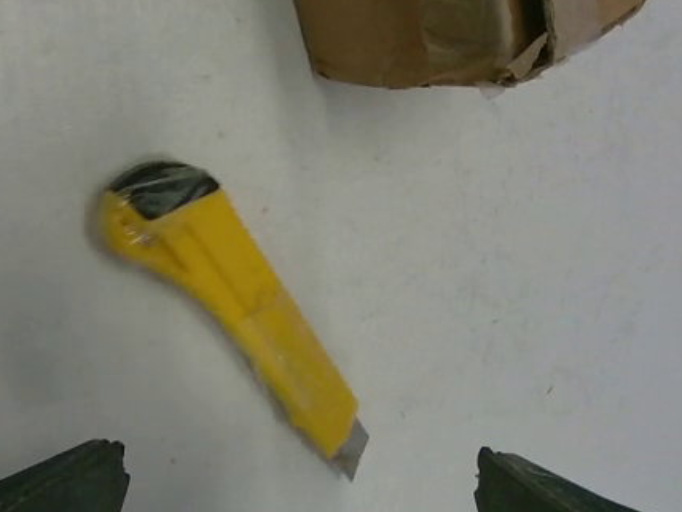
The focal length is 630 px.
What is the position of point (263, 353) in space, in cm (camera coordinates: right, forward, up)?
(-2.3, 18.1, -2.8)

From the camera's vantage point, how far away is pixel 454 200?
0.252m

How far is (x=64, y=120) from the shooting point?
0.139 meters

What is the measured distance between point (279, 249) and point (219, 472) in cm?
7.6

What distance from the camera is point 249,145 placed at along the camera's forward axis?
17.6 centimetres

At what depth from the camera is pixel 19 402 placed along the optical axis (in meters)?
0.148

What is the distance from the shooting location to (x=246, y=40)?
0.167 meters

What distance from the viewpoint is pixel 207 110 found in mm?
165

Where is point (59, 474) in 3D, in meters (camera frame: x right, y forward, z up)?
(-0.047, 0.100, -0.036)

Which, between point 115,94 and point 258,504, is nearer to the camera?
point 115,94

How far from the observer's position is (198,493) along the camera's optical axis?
0.197 meters

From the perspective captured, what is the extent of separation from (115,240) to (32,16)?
0.167ft

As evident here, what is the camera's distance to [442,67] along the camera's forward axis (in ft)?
0.474

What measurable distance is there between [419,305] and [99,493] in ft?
0.527

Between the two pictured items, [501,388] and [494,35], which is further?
[501,388]

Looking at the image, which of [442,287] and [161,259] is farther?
[442,287]

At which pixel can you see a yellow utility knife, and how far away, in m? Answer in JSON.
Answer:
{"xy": [230, 315], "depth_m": 0.169}

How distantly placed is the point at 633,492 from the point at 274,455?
1.341 ft
